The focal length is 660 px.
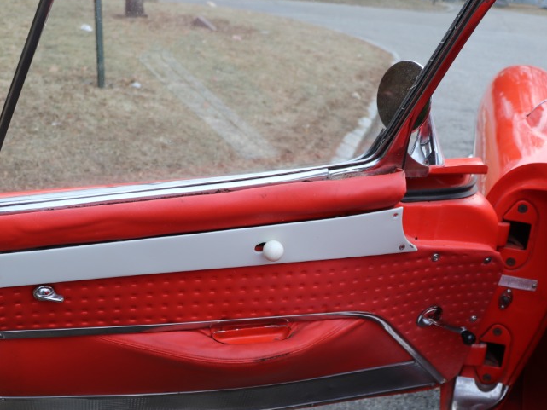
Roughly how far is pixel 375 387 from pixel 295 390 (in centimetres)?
24

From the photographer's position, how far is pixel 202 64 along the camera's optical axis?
2.24 m

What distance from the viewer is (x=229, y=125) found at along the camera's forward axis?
203 centimetres

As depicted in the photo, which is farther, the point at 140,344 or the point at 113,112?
the point at 113,112

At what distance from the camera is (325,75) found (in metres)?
5.16

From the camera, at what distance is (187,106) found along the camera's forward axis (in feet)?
6.94

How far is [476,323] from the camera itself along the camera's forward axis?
1.91 m

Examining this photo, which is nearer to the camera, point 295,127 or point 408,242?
point 408,242

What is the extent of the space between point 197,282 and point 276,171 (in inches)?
13.9

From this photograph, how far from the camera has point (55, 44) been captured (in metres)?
1.73

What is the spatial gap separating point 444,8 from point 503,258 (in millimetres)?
788

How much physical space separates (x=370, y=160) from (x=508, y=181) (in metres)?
0.56

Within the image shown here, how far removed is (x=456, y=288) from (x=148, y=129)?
110 cm

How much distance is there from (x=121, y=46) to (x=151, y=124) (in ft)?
1.61

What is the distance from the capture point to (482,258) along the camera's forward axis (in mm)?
1811

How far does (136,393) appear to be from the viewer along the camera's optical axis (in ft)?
5.54

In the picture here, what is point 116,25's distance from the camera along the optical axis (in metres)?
2.21

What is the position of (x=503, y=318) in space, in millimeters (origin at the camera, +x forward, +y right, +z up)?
(2077, 726, -358)

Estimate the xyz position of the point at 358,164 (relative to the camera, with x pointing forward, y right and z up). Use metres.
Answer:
(1.70, 0.22, 0.10)

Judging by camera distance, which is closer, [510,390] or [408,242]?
[408,242]

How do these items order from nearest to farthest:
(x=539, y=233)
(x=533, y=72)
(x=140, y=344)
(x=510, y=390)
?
1. (x=140, y=344)
2. (x=539, y=233)
3. (x=510, y=390)
4. (x=533, y=72)

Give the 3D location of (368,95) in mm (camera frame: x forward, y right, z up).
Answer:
(4405, 626, 721)

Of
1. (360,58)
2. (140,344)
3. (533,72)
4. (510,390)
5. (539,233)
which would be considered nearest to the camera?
(140,344)
